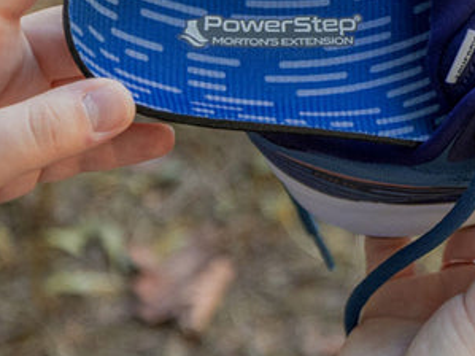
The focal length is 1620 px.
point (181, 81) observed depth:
21.9 inches
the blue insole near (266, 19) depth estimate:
22.6 inches
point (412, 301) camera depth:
23.7 inches
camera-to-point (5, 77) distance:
22.1 inches
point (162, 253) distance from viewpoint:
30.7 inches
